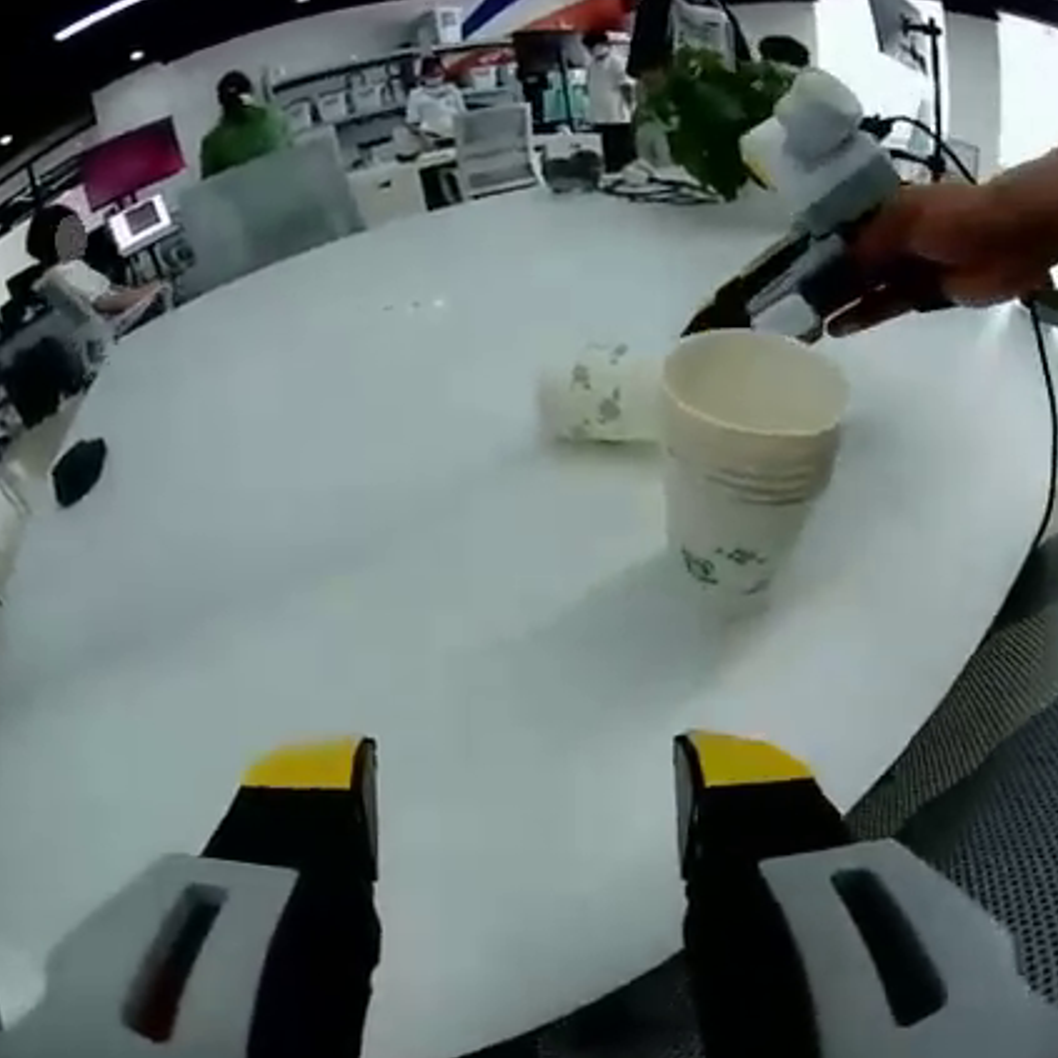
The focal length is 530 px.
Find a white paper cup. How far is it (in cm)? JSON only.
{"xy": [601, 396], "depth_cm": 29.6}
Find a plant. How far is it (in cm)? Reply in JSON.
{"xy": [701, 101], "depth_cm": 55.8}
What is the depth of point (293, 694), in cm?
22.7
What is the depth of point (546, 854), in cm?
16.4
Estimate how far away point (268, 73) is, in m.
3.03
